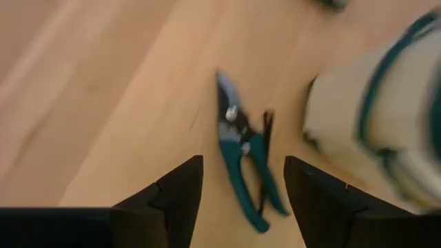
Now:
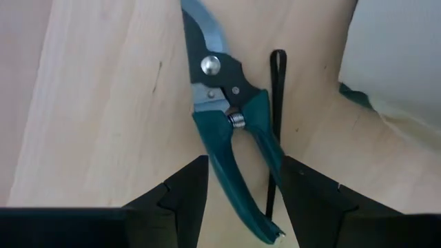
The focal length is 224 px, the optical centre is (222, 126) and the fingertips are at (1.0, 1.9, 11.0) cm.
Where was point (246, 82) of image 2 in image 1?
[249, 128]
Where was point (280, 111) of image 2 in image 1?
[268, 149]
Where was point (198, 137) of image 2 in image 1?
[220, 158]
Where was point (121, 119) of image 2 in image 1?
[165, 144]
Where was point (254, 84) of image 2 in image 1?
[254, 130]
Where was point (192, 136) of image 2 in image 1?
[214, 161]
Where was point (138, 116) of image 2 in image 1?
[177, 143]
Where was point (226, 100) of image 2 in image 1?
[239, 135]
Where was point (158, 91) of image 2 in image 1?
[193, 128]
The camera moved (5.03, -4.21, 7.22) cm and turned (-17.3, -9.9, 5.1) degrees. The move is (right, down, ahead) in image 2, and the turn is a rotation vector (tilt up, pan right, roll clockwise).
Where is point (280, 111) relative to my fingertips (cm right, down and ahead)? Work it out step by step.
Match in image 1: (268, 149)
Lens distortion: small
Corrected for the turn = (268, 149) rotated by (17.3, 9.9, -5.1) degrees = (311, 74)
Shift in y = 74 - 111 = -37 px
Pixels from centre = 74 - 126 = -52 px
Depth = (focal length · move down - pixels from centre · move ahead) / shift = (224 · (-4.21) - (-52) · 7.22) / (-37) = (-943.04 - (-375.44)) / (-37) = -567.6 / (-37) = 15.3 cm
Right of the camera = (x - centre x) · depth / focal length = (280 - 222) · 15.3 / 224 = 4.0 cm
Down from the camera = (y - centre y) · depth / focal length = (111 - 126) · 15.3 / 224 = -1.0 cm
Offset = (right, down, depth) - fingertips = (4.0, -1.0, 15.3) - (1.0, 1.9, 11.0) = (3.0, -2.9, 4.3) cm
Between the fingers? no
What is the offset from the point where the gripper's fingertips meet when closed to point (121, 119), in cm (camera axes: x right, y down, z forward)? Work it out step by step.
Match in image 1: (165, 144)
Lens distortion: small
Corrected for the turn = (165, 144) rotated by (17.3, 9.9, -5.1) degrees = (203, 79)
Shift in x = 203 - 121 = 82 px
Pixels from centre = 203 - 222 = -19 px
Depth = (focal length · move right - pixels from centre · move ahead) / shift = (224 · 5.03 - (-19) · 7.22) / 82 = (1126.72 - (-137.18)) / 82 = 1263.9 / 82 = 15.4 cm
Right of the camera = (x - centre x) · depth / focal length = (121 - 222) · 15.4 / 224 = -6.9 cm
Down from the camera = (y - centre y) · depth / focal length = (119 - 126) · 15.4 / 224 = -0.5 cm
Offset = (right, down, depth) - fingertips = (-6.9, -0.5, 15.4) - (1.0, 1.9, 11.0) = (-7.9, -2.4, 4.4) cm
Between the fingers? no
